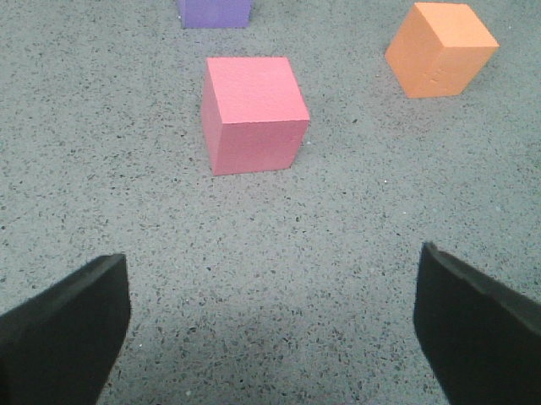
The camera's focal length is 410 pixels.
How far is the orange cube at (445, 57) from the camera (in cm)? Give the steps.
Physical size ≈ 8.4 cm
Edge pixels: (402, 22), (472, 79)
Size in pixels = √((472 − 402)² + (79 − 22)²) = 90 px
Distance = focal length × physical size / size in pixels = 410 × 8.4 / 90 = 38.3 cm
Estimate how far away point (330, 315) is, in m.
0.261
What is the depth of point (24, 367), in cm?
6.3
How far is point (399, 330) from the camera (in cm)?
26.5
